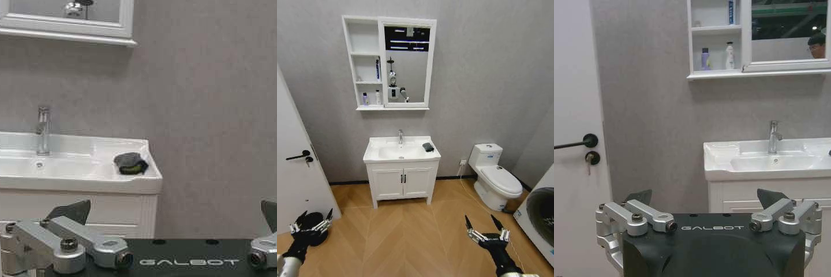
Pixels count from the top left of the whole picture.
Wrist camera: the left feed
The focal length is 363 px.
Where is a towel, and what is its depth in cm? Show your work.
Pixel: (130, 162)
Edge pixels: (114, 164), (147, 164)
Span in pixels = 147 - 114 = 33 px
Real span ~ 11.1 cm
Distance = focal length * real span / span in pixels = 363 * 11.1 / 33 = 122.1 cm
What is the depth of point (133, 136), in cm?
148.0
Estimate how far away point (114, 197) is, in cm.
102.5
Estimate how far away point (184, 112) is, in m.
1.496
